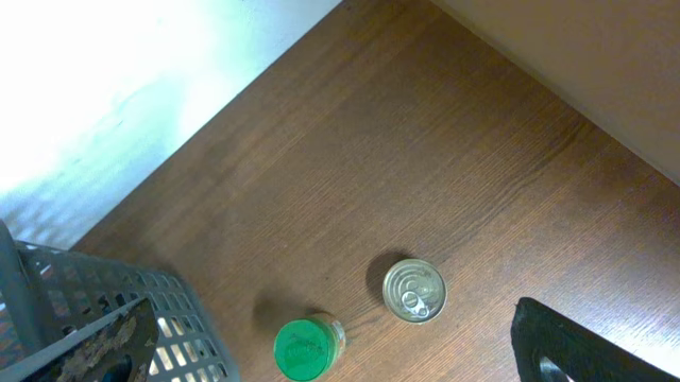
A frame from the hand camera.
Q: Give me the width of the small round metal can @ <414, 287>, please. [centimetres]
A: about 7 centimetres
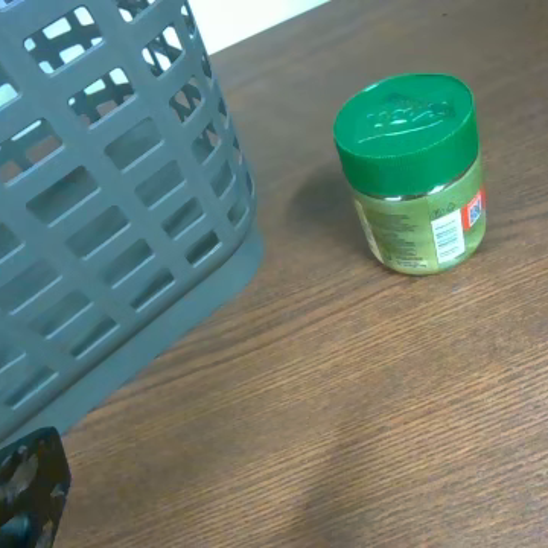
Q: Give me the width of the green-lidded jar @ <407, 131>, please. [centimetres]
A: about 6 centimetres
